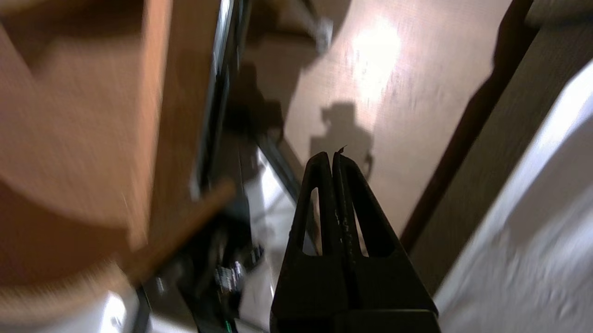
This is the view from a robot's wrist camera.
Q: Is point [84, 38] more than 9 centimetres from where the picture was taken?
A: Yes
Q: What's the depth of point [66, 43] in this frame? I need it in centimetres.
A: Roughly 23.5 centimetres
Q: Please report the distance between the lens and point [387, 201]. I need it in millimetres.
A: Roughly 779 millimetres
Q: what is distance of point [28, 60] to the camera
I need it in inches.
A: Roughly 9.5 inches
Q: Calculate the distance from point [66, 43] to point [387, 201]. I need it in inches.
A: Roughly 28.1 inches
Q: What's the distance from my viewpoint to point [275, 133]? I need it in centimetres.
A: Roughly 78.9 centimetres
